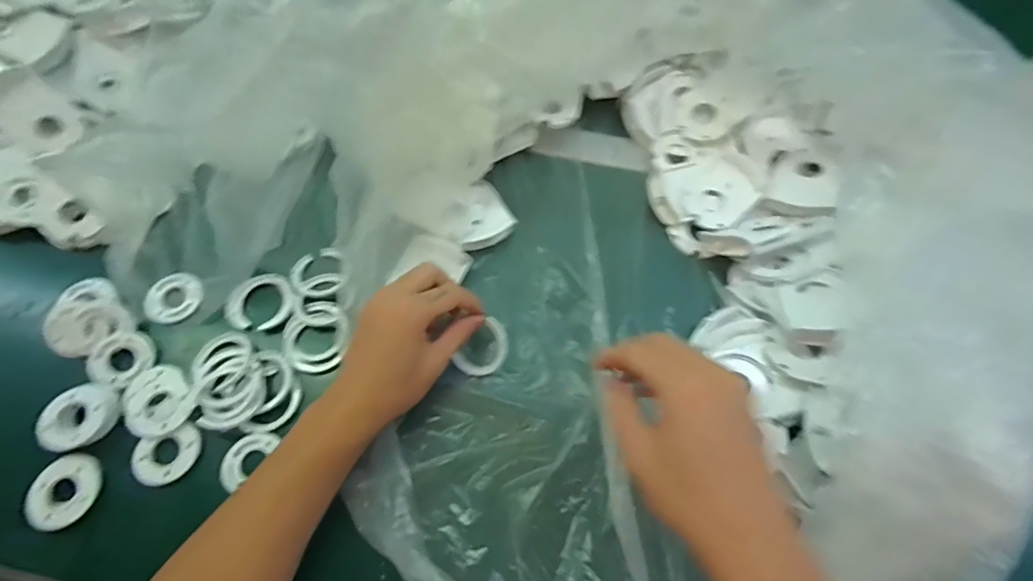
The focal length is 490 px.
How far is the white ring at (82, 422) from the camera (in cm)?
36.0
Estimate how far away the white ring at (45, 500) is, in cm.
34.4
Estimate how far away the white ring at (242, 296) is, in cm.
41.6
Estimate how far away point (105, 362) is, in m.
0.382
